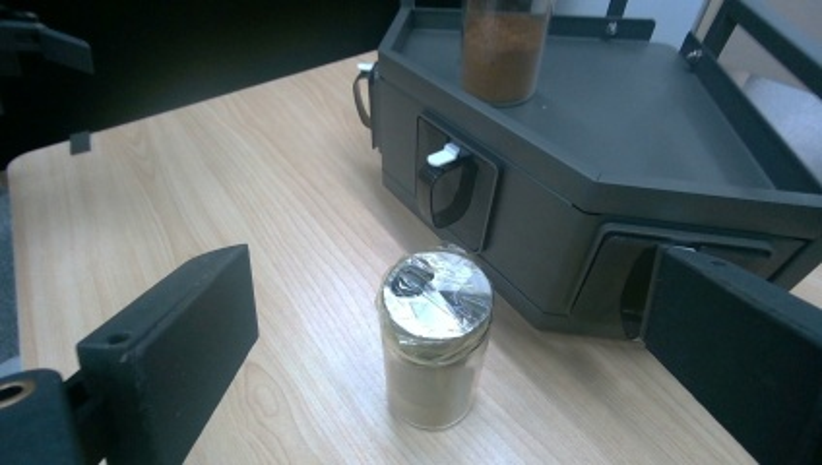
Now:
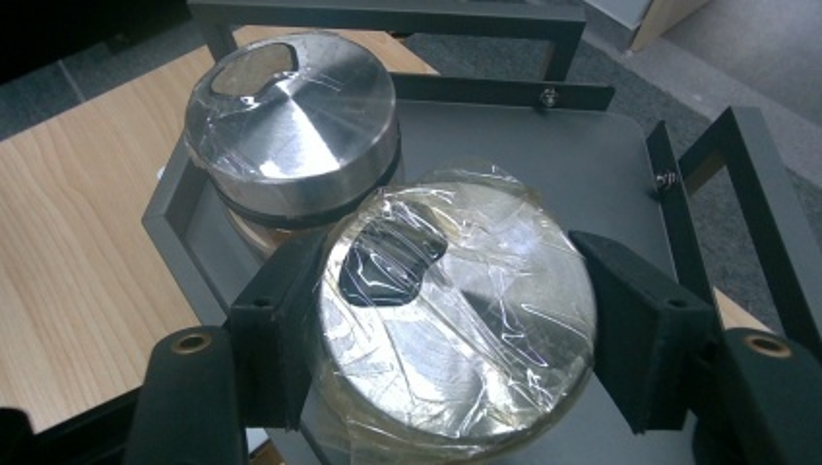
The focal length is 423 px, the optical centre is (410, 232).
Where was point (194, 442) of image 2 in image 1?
on the gripper
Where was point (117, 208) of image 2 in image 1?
[281, 138]
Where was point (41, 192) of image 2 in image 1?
[226, 128]
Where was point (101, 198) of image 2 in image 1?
[269, 133]
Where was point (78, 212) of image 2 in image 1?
[252, 139]
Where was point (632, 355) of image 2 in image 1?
on the gripper
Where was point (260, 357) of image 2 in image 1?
on the gripper
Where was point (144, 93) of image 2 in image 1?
[301, 82]
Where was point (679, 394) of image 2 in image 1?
on the gripper
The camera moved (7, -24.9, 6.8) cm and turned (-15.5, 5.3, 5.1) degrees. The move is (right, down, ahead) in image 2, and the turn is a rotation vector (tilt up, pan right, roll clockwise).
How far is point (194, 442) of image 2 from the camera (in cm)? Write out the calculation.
In image 1: it moves with the camera, so can't triangulate
Depth ≈ 4.8 cm
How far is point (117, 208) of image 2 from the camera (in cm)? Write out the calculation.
In image 1: (281, 138)
Lens distortion: small
With the camera's turn undone = (281, 138) rotated by (15.5, -5.3, -5.1) degrees = (206, 17)
Shift in y = 17 - 208 = -191 px
Pixels from centre = 17 - 232 = -215 px
Depth = (focal length · move down - pixels from centre · move ahead) / shift = (423 · (-24.9) - (-215) · 6.8) / (-191) = (-10532.7 - (-1462)) / (-191) = -9070.7 / (-191) = 47.5 cm
